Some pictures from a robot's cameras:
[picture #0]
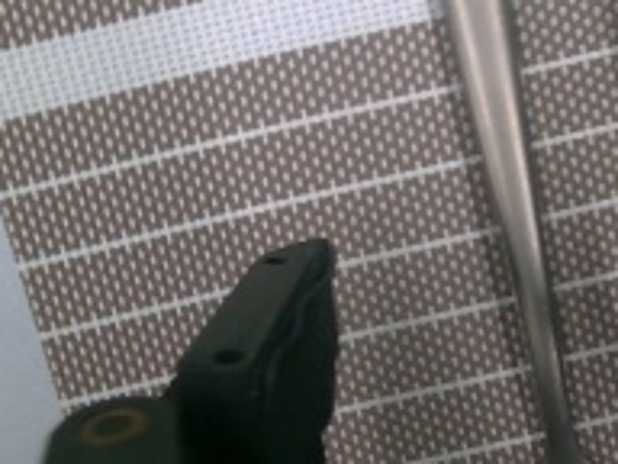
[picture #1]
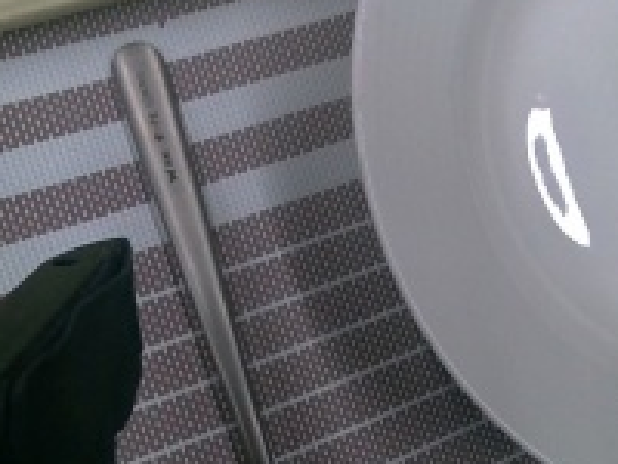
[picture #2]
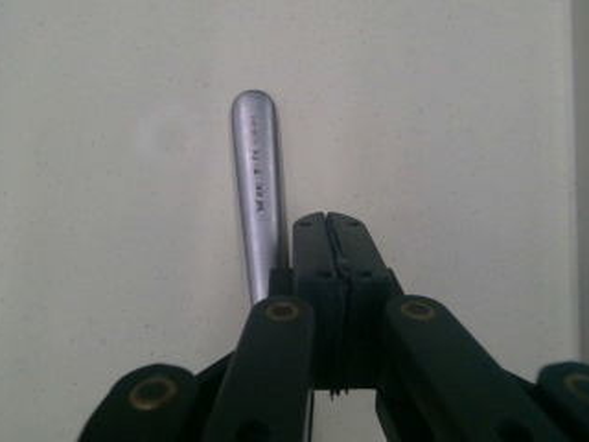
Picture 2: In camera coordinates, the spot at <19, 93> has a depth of 12.5 cm.
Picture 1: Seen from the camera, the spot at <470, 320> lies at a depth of 15.8 cm.
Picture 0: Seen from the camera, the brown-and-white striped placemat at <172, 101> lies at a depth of 12.5 cm.
